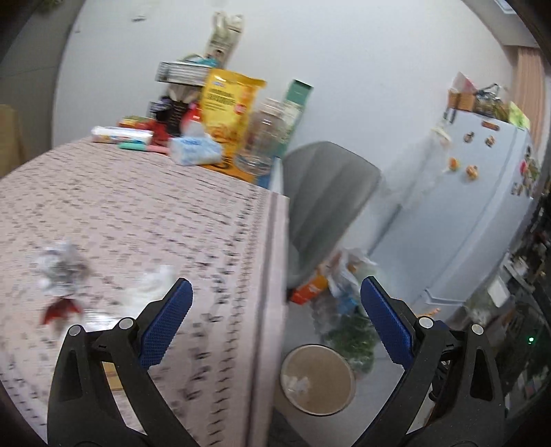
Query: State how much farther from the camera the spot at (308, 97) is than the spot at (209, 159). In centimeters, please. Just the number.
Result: 29.5
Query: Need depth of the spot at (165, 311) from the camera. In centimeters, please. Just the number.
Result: 7.8
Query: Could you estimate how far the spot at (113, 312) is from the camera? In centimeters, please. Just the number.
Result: 15.8
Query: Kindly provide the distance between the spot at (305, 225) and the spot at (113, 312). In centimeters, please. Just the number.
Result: 80.3
